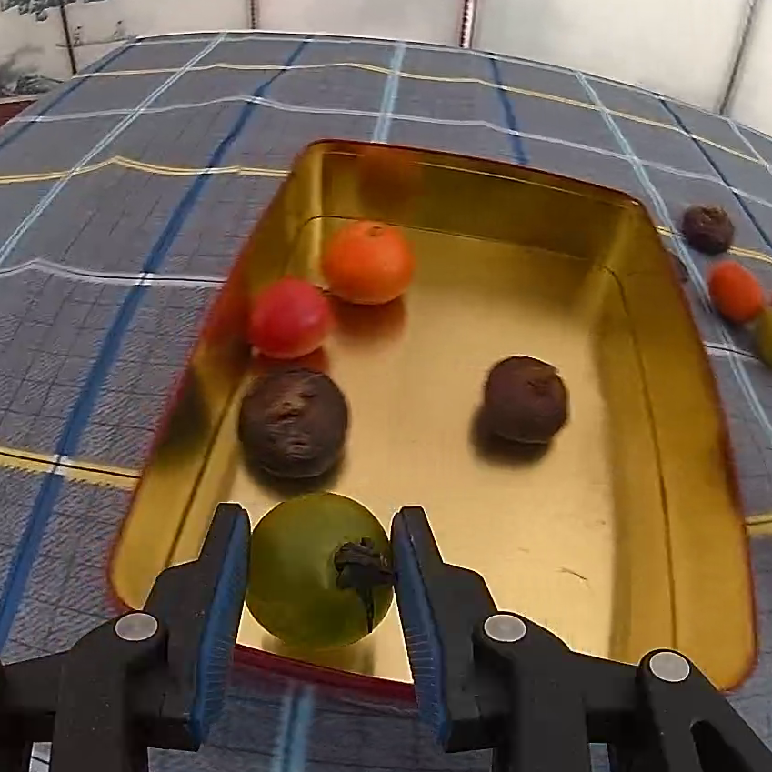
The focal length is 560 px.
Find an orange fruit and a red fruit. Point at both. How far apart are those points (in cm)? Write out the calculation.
Orange fruit: at (367, 263), depth ≈ 23.3 cm
Red fruit: at (288, 317), depth ≈ 21.4 cm
Difference in the image plane ≈ 4.1 cm
Depth difference = 23.3 - 21.4 = 1.9 cm
Straight-line distance = sqrt(difference in the image plane^2 + depth difference^2) = sqrt(4.1^2 + 1.9^2) = 4.5 cm
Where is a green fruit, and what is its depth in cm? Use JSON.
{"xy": [306, 579], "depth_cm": 12.1}
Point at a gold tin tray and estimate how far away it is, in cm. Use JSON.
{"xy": [693, 397], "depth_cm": 17.5}
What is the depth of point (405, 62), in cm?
49.6
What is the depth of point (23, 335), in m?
0.244
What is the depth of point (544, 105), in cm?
43.8
